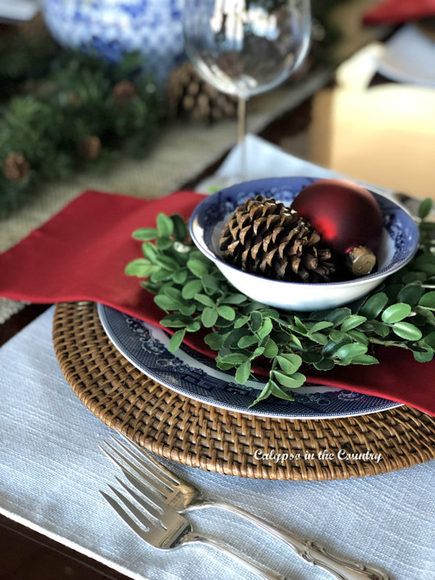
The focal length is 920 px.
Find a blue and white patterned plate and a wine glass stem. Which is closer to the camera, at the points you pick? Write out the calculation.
Blue and white patterned plate: at (221, 382), depth ≈ 60.2 cm
Wine glass stem: at (242, 134), depth ≈ 93.8 cm
Comparison: 60.2 < 93.8
Closer: blue and white patterned plate
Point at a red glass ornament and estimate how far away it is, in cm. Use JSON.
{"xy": [341, 214], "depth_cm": 64.6}
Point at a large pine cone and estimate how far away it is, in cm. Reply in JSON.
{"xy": [274, 243], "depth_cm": 61.7}
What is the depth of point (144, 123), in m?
1.016
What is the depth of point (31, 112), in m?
0.921
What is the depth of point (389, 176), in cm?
97.5
